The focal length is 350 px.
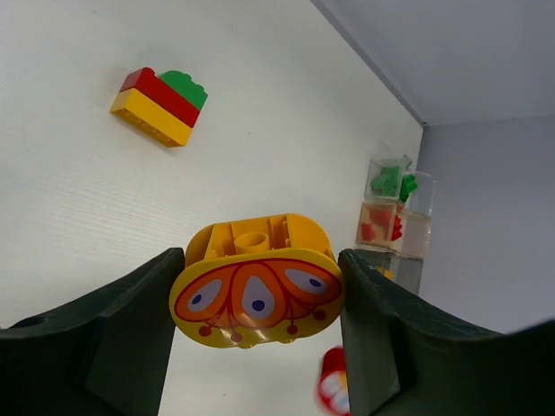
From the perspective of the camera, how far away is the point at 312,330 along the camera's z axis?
0.419ft

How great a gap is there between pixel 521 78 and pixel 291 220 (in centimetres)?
67.0

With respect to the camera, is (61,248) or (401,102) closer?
(61,248)

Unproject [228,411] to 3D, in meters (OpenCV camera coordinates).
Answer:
(-0.061, 0.252, 0.424)

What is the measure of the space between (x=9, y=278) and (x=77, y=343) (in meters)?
0.253

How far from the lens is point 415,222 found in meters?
0.703

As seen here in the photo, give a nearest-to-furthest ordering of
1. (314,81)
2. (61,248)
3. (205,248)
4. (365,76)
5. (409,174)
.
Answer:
(205,248) → (61,248) → (314,81) → (365,76) → (409,174)

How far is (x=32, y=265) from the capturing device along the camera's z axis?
26.7 cm

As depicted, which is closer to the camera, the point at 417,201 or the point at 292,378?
the point at 292,378

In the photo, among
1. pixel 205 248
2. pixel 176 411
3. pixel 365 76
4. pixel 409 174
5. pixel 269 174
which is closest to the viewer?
pixel 205 248

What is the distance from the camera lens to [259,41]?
0.427 metres

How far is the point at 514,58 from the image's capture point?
571 millimetres

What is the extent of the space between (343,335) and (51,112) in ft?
0.908

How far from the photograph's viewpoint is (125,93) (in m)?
0.295

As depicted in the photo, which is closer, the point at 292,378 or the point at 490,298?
the point at 292,378

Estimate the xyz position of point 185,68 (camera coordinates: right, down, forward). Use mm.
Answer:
(-93, -141, 356)

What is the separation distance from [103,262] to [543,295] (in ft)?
2.352

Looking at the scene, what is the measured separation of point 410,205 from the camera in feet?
2.378

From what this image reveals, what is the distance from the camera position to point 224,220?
405 mm

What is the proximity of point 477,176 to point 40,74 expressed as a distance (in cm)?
77.5

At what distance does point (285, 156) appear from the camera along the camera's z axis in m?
0.473

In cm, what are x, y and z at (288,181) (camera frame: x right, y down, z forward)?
(1.5, -3.6, 48.1)

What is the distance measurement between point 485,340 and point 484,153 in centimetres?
82.9
